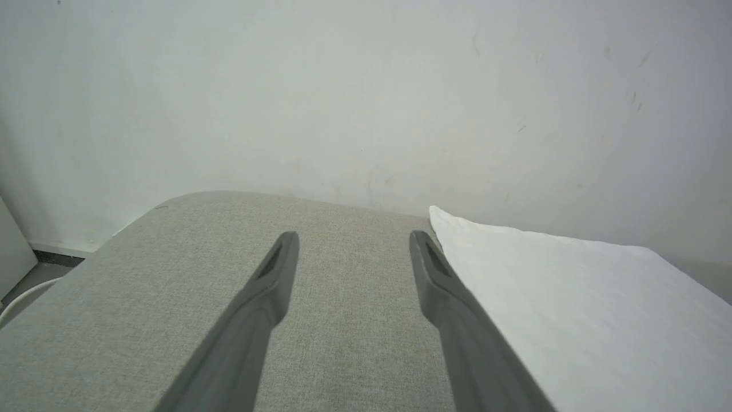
The pale wall at pixel column 366, row 86 is at a depth of four hundred fifty millimetres.
Of point column 110, row 228 and point column 563, row 111, the one farther from the camera is point column 110, row 228.
Point column 139, row 178 is at a depth of five hundred sixty-two millimetres.
Relative to the camera, point column 235, row 69 sits at a depth of four hundred forty-six millimetres.
The estimated depth of point column 458, row 206 from the camera is five hundred fifty-seven millimetres.
The estimated depth of point column 277, row 138 from the camera is five hundred three millimetres.
